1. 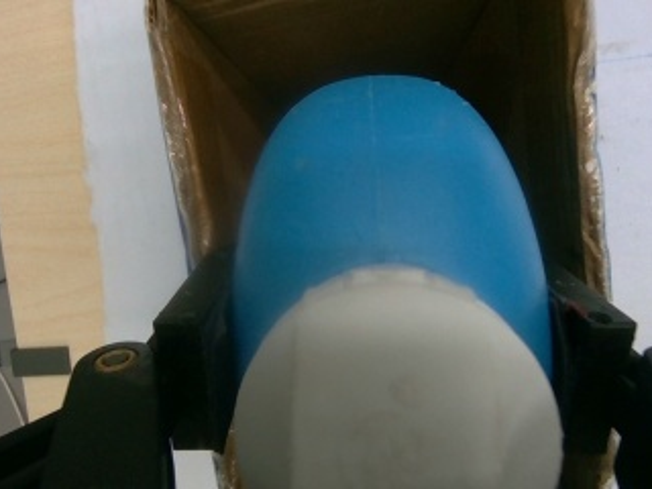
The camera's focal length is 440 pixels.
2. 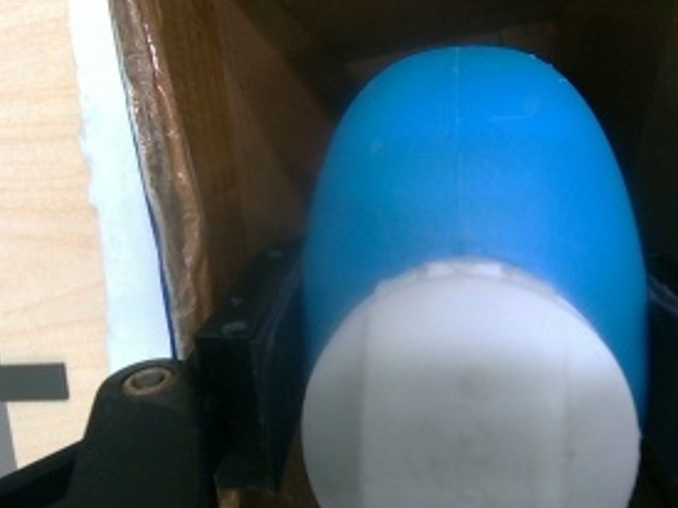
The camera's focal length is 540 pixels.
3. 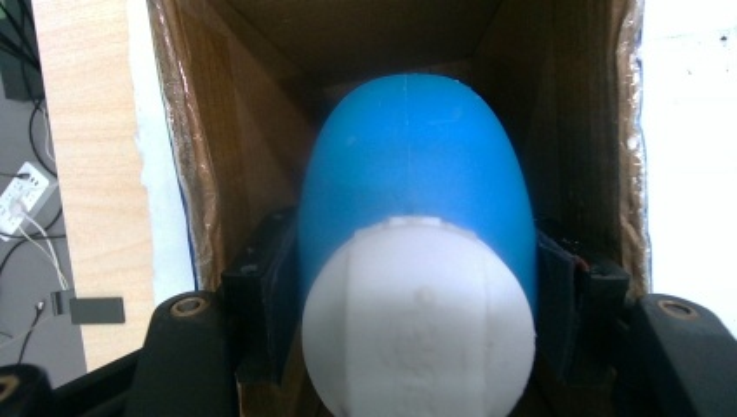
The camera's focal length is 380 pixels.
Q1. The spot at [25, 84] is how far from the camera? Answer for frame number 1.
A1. 30.5 centimetres.

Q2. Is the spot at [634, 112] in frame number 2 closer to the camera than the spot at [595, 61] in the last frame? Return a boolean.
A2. False

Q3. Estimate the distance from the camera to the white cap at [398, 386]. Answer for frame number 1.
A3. 5.6 centimetres.

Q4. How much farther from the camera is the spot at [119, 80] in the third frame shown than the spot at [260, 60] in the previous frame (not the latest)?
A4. 14.8 centimetres.

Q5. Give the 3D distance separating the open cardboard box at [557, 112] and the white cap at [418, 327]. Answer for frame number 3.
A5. 7.8 centimetres.

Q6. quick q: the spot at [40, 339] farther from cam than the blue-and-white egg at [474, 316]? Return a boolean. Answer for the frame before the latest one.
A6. True

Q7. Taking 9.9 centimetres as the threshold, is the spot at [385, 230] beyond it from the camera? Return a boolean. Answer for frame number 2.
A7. False

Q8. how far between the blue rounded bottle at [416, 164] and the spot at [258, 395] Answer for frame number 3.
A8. 6.4 centimetres.

